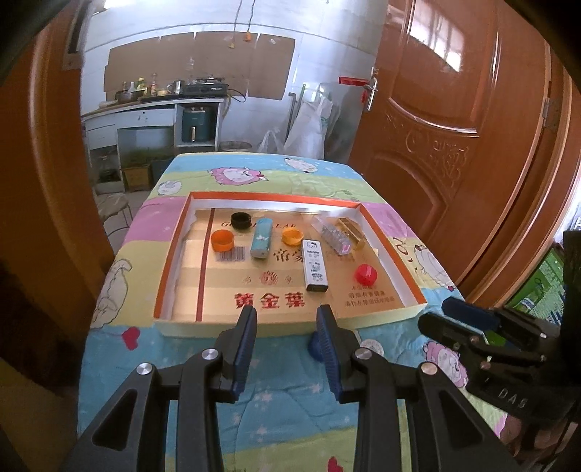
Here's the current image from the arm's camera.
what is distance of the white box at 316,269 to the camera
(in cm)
26.7 cm
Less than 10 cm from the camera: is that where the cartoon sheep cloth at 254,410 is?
no
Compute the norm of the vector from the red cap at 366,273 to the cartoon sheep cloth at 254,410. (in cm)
21.1 cm
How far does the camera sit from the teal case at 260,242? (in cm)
27.9 cm
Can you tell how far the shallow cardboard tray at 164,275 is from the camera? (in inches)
8.0 in
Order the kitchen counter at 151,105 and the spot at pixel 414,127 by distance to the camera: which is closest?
the spot at pixel 414,127
